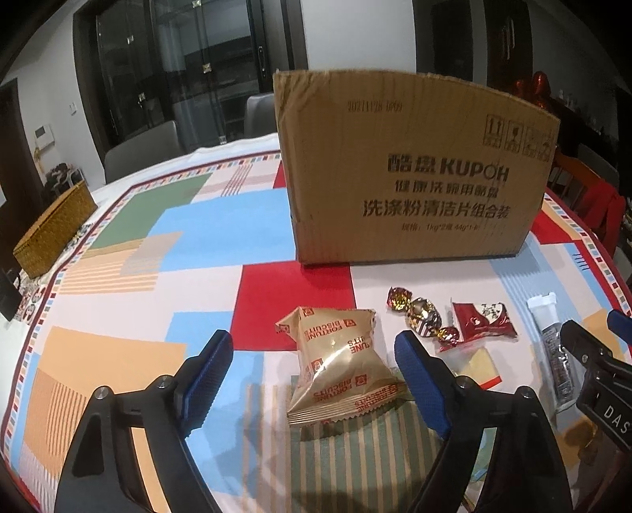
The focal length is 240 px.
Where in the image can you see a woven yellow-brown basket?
(55, 233)

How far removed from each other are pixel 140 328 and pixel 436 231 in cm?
26.6

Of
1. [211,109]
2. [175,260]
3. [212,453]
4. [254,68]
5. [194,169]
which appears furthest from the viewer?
[211,109]

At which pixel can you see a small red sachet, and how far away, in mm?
(483, 325), 133 mm

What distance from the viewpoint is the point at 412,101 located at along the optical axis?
10.7 cm

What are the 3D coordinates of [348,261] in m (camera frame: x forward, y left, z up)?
(0.196, -0.029, 0.006)

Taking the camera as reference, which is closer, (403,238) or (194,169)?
(403,238)

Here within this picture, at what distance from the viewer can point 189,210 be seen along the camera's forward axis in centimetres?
31.1

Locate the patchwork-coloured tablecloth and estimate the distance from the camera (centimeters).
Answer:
(205, 220), 28.4 centimeters

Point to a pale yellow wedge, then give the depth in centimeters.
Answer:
[475,364], 12.1 centimeters

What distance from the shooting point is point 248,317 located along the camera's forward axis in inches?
7.00

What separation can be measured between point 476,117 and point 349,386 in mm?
175

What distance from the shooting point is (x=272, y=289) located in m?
0.195

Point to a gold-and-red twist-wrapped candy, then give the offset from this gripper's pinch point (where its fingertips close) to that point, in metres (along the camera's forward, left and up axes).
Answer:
(423, 318), offset (0.015, -0.072, 0.002)

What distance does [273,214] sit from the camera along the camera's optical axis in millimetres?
273

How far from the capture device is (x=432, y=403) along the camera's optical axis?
69 mm

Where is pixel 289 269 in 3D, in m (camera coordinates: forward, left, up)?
(0.208, 0.020, -0.001)

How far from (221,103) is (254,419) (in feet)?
5.128

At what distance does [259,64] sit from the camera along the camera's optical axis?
946 mm

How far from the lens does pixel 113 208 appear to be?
15.82 inches

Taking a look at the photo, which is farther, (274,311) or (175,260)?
(175,260)

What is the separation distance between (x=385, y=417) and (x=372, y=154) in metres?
0.157
